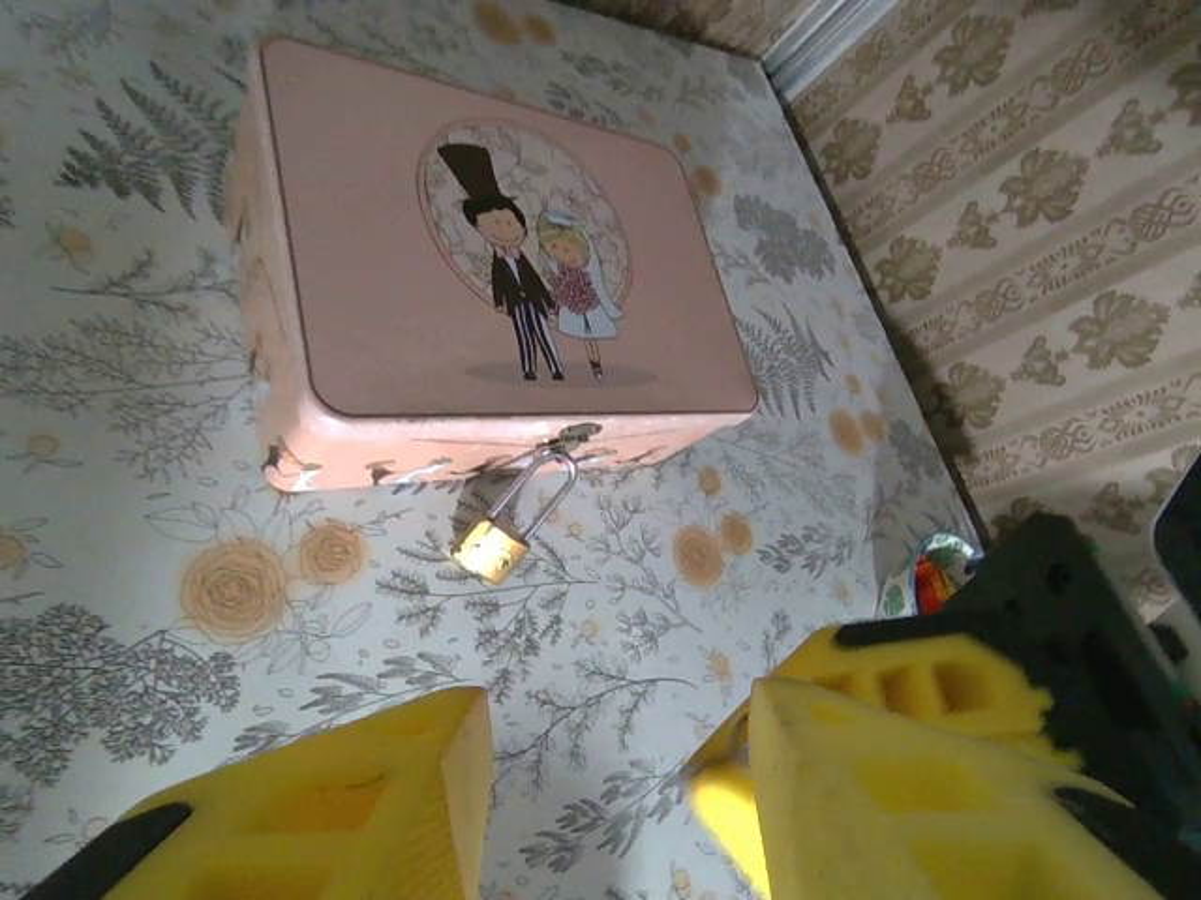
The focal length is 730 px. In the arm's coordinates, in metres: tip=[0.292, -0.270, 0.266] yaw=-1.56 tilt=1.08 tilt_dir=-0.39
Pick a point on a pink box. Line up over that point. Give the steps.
Pink box: at (488, 244)
Spot straight below the gripper: (233, 803)
Gap right in the picture ≈ 0.041 m
Gap up in the picture ≈ 0.226 m
Picture right, in the arm's axes = (cos(yaw), sin(yaw)) = (cos(-1.56), sin(-1.56)) = (0.011, -1.000)
Picture up, in the arm's axes = (-sin(yaw), cos(yaw)) = (1.000, 0.011)
Move = gap right * picture right + gap up * picture up = 0.041 * (0.011, -1.000) + 0.226 * (1.000, 0.011) = (0.226, -0.039) m
Target = tip + move = (0.292, -0.270) + (0.226, -0.039) = (0.518, -0.309) m
Distance to move = sqrt(0.226^2 + (-0.039)^2) = 0.229 m
Lined up already (within 0.02 m)? 0.229 >= 0.02, so no
